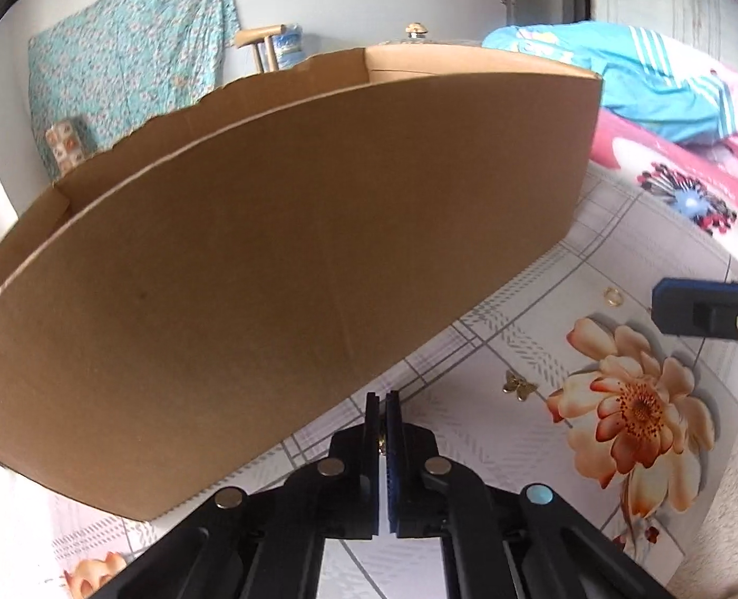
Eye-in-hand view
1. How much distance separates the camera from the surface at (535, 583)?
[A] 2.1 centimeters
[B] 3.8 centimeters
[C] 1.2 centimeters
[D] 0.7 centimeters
[B] 3.8 centimeters
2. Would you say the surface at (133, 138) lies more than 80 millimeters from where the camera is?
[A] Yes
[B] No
[A] Yes
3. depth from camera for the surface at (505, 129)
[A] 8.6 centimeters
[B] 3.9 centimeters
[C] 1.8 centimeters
[A] 8.6 centimeters
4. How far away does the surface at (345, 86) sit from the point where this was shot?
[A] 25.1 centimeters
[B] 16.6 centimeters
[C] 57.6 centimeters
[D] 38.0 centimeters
[A] 25.1 centimeters
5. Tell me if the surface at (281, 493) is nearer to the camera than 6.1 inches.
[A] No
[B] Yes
[B] Yes
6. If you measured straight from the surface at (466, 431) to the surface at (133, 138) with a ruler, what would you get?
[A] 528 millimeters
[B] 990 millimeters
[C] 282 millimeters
[C] 282 millimeters
